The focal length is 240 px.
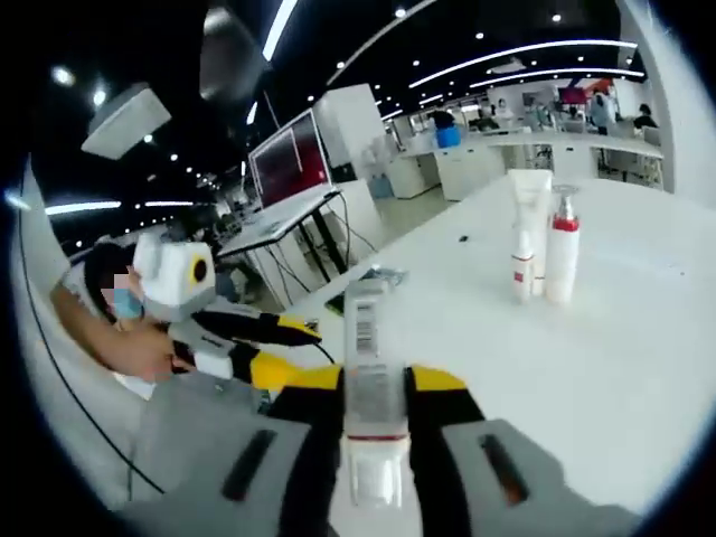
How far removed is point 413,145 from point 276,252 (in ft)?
8.957

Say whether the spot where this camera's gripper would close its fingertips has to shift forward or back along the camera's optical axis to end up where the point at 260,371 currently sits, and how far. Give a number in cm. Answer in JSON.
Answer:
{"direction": "forward", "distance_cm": 3.0}

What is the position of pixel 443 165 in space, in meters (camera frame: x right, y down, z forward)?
(0.910, -1.282, 2.800)

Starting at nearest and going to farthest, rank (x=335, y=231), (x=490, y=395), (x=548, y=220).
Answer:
(x=490, y=395) < (x=548, y=220) < (x=335, y=231)

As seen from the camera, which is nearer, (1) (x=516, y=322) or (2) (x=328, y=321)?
(1) (x=516, y=322)

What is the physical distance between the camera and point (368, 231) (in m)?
2.166

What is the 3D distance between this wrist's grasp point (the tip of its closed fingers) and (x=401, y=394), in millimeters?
30

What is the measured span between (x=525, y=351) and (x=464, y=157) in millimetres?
2814

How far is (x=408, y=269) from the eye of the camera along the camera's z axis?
494mm

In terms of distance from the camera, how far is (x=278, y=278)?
69.13 inches

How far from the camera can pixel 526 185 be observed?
23.6 centimetres

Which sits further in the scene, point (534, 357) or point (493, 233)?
point (493, 233)

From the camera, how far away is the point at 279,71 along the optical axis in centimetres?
246.7

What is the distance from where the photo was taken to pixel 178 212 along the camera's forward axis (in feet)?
12.907

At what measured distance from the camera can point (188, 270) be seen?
15.5cm

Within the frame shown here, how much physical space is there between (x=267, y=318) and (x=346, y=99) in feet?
15.950

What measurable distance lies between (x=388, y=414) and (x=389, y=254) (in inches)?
19.79

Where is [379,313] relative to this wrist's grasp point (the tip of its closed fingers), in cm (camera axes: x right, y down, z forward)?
(-0.8, -2.9, -1.0)

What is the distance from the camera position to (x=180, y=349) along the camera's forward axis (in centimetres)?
14.1

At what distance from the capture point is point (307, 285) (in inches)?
74.50

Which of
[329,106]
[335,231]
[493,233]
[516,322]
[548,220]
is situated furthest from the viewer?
[329,106]

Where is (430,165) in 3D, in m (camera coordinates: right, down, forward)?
(0.962, -1.679, 3.713)

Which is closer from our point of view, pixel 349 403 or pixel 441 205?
pixel 349 403

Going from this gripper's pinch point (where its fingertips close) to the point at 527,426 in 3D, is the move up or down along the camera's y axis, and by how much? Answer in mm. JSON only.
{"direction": "down", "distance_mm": 107}

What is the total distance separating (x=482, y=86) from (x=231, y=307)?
6097 millimetres

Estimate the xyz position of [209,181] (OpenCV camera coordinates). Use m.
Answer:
(-3.717, -1.831, 4.123)

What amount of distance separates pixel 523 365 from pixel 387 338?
214 mm
